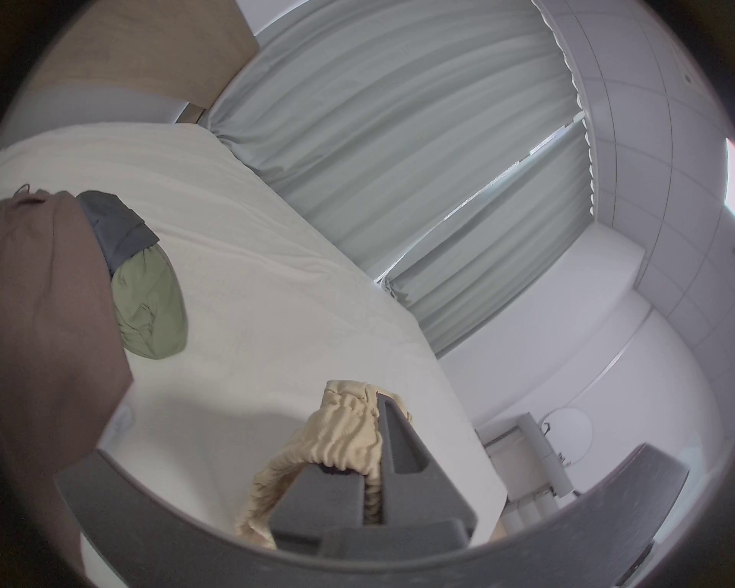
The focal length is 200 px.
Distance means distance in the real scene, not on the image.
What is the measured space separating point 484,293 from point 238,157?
210.5 centimetres

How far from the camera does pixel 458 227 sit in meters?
1.27

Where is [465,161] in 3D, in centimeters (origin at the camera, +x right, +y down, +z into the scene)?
(60.9, -82.4, 101.2)

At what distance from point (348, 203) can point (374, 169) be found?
24.1 cm

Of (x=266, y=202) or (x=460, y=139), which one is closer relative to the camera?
(x=266, y=202)

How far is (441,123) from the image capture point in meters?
0.86

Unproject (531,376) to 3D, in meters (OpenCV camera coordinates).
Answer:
(1.723, 0.862, 1.621)

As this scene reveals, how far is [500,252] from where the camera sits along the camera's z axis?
1.49 meters

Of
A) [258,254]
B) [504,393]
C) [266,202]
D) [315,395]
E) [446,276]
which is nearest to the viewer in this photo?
[315,395]

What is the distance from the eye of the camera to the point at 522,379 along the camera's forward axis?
1.66m

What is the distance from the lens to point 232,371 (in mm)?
231

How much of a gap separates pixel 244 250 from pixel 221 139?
0.82m

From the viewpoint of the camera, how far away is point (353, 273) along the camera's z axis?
1080 mm

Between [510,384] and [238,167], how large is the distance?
2783 millimetres

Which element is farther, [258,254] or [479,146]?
[479,146]

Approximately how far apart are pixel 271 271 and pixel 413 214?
39.04 inches

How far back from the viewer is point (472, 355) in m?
1.99

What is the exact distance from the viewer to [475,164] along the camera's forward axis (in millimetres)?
1030

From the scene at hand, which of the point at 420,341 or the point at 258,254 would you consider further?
the point at 420,341

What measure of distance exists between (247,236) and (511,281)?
2.15 m

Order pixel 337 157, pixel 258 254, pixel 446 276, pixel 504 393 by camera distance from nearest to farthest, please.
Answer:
1. pixel 258 254
2. pixel 337 157
3. pixel 446 276
4. pixel 504 393

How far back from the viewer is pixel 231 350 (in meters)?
0.25

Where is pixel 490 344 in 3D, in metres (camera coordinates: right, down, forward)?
(1.351, 0.544, 1.920)
